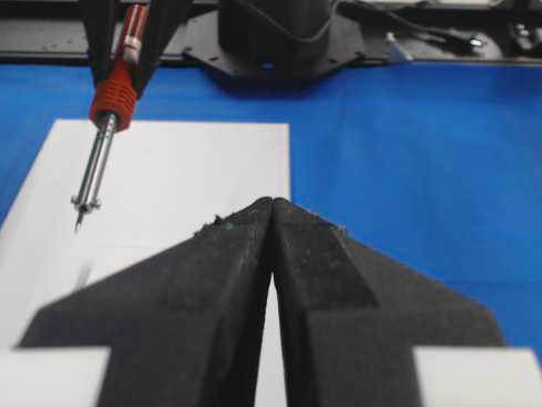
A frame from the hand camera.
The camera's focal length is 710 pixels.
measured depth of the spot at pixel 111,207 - 56.2 centimeters
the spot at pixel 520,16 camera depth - 93.4 centimeters
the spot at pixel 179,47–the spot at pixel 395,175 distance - 35.4 centimeters
